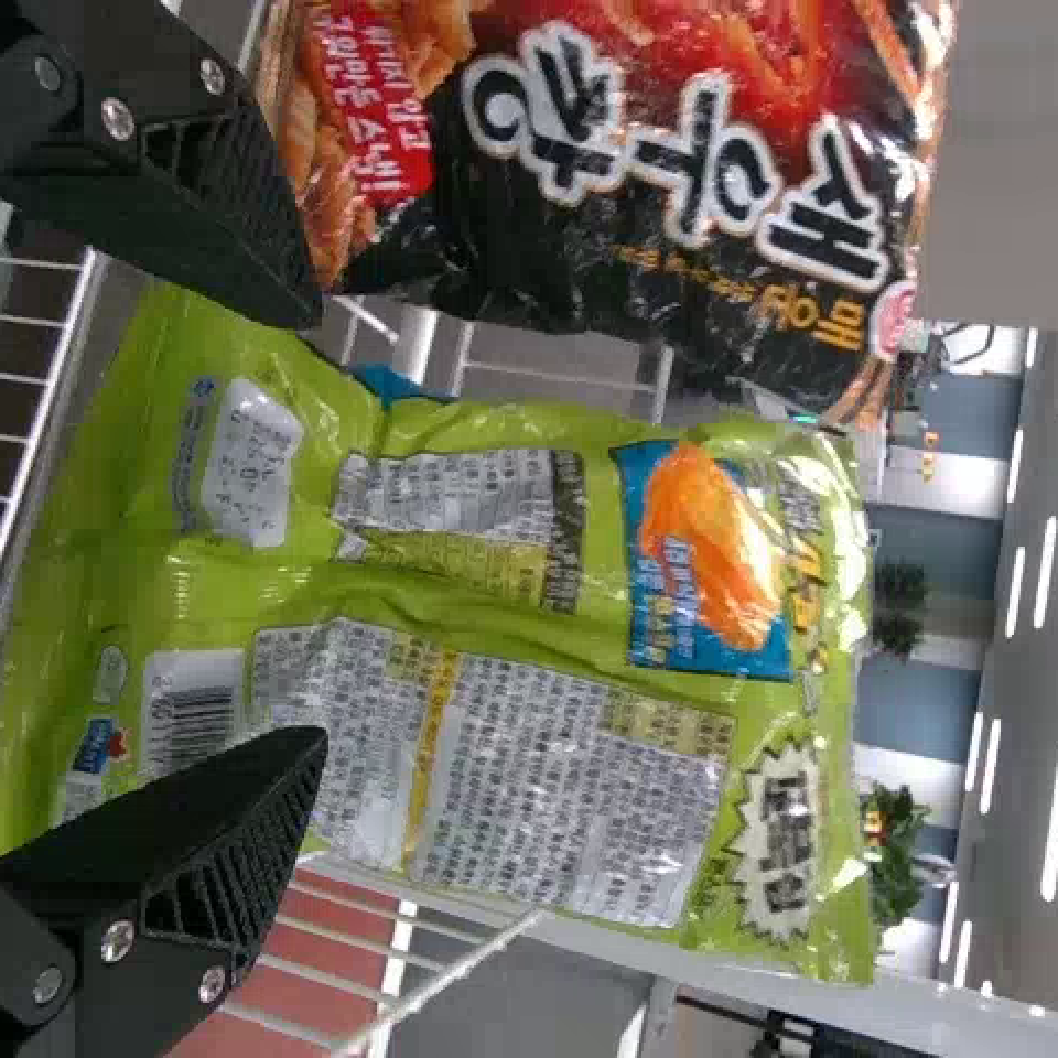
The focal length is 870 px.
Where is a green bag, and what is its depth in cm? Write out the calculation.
Pixel: (494, 662)
Endpoints: (22, 563), (855, 685)
Apparent size = √((855 − 22)² + (685 − 563)²) = 842 px
Physical size ≈ 22.3 cm
Distance = focal length × physical size ÷ apparent size = 870 × 22.3 ÷ 842 = 23.0 cm
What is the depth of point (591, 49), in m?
0.226
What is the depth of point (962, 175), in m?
1.444
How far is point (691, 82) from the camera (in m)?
0.233
